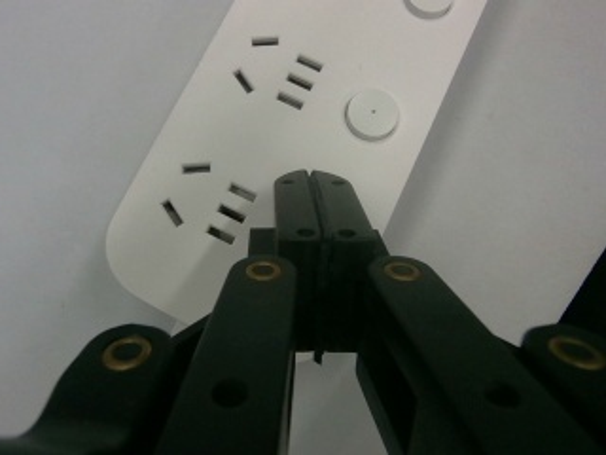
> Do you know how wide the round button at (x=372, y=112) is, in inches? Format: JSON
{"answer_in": 0.6}
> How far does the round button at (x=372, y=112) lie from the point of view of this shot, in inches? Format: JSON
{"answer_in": 4.6}
